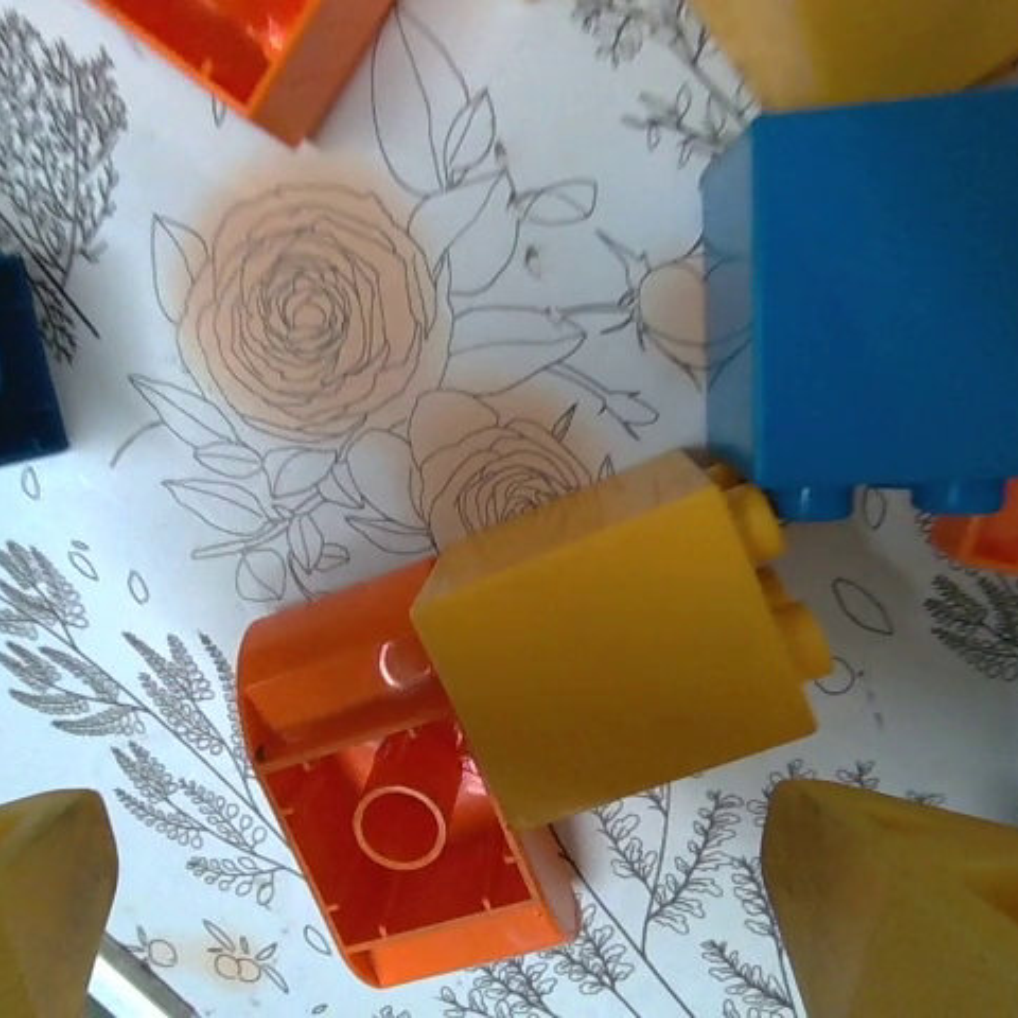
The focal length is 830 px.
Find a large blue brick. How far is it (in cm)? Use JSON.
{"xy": [908, 285], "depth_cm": 8.6}
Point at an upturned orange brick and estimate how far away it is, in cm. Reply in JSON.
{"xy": [380, 849], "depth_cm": 11.8}
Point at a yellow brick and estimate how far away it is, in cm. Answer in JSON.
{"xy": [616, 637], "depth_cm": 9.6}
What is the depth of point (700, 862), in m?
0.13
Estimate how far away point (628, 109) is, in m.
0.11
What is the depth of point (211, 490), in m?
0.13
